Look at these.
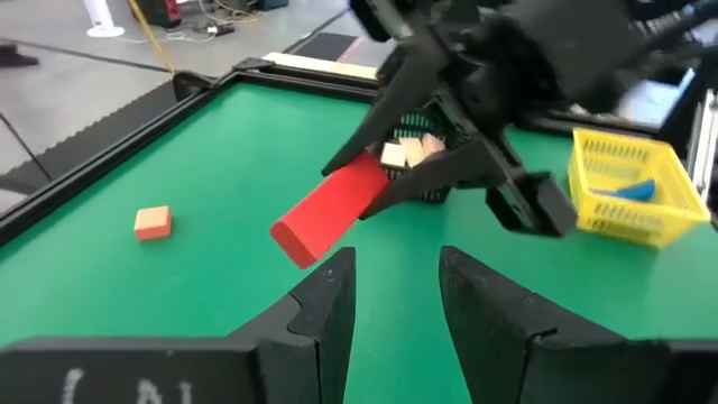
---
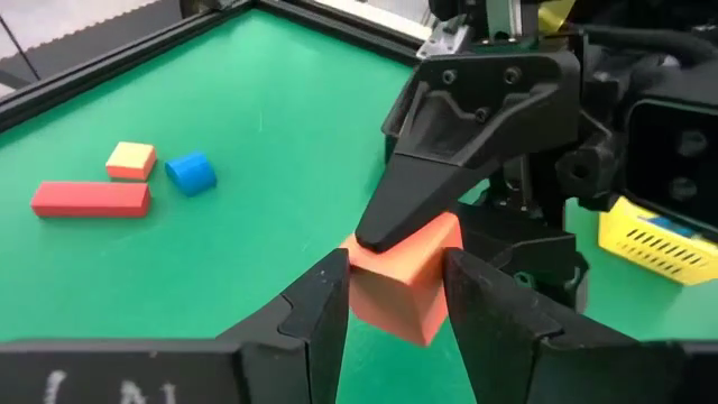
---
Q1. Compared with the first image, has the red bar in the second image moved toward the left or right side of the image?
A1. left

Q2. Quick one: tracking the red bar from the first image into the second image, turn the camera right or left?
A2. left

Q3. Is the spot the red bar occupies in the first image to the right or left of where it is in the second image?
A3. right

